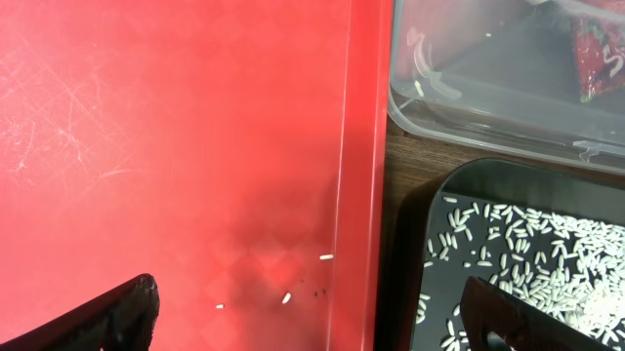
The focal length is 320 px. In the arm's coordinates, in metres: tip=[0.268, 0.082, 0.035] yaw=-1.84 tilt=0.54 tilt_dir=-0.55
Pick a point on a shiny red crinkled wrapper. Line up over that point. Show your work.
Shiny red crinkled wrapper: pixel (600, 34)
Spot straight below the gripper: (292, 262)
Offset right in the image: about 0.165 m
Offset up in the image: about 0.118 m
Image right, in the arm's axes = (cos(yaw), sin(yaw)) = (cos(-1.84), sin(-1.84)) = (-0.266, -0.964)
Image up, in the arm's axes = (-sin(yaw), cos(yaw)) = (0.964, -0.266)
Move = offset right * image right + offset up * image up = 0.165 * (-0.266, -0.964) + 0.118 * (0.964, -0.266) = (0.070, -0.190) m
New position = tip + move = (0.268, 0.082) + (0.070, -0.190) = (0.338, -0.108) m
Distance to move = sqrt(0.070^2 + (-0.190)^2) = 0.202 m
Lined up to begin with (within 0.02 m)? 0.202 >= 0.02, so no
